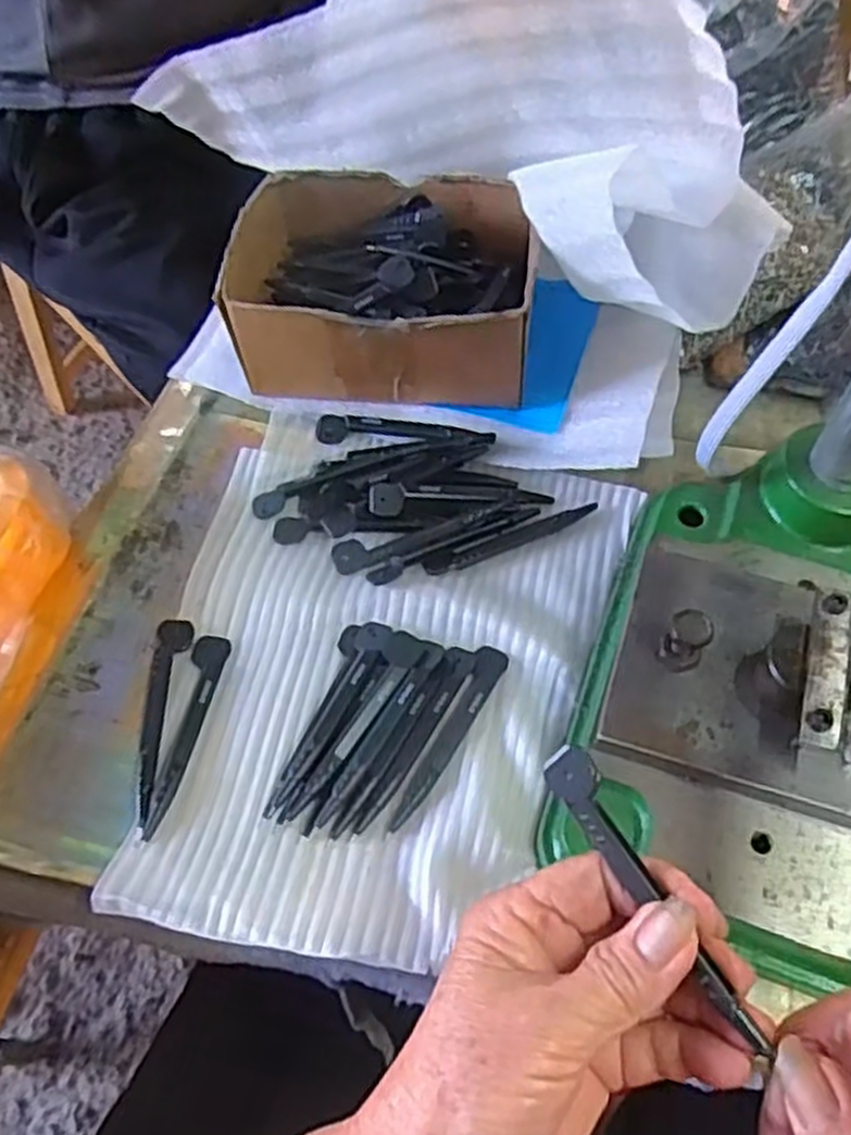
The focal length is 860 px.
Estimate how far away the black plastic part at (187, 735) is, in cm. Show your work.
Endpoints: (219, 636), (143, 838)
Real size ≈ 9.8 cm
Size in the image = √((219 - 143)² + (838 - 636)²) = 216 px
Distance = focal length × real size / size in the image = 860 × 9.8 / 216 = 39.0 cm
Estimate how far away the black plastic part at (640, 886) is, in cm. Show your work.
Endpoints: (565, 744), (768, 1064)
Real size ≈ 11.3 cm
Size in the image = √((768 - 565)² + (1064 - 744)²) = 379 px
Distance = focal length × real size / size in the image = 860 × 11.3 / 379 = 25.6 cm
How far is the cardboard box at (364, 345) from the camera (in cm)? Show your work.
Endpoints: (214, 292), (532, 292)
Real size ≈ 18.4 cm
Size in the image = 532 - 214 = 318 px
Distance = focal length × real size / size in the image = 860 × 18.4 / 318 = 49.8 cm
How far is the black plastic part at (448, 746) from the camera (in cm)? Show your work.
Endpoints: (496, 648), (399, 829)
Real size ≈ 9.4 cm
Size in the image = √((496 - 399)² + (829 - 648)²) = 205 px
Distance = focal length × real size / size in the image = 860 × 9.4 / 205 = 39.4 cm
